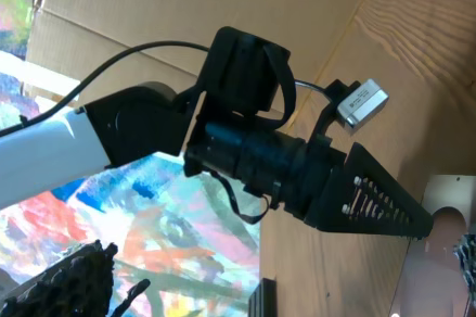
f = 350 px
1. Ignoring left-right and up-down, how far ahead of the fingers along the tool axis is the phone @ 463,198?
around 15.4 cm
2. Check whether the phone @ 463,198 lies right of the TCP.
yes
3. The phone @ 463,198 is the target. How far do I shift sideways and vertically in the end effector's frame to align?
right: 14.6 cm / down: 8.6 cm
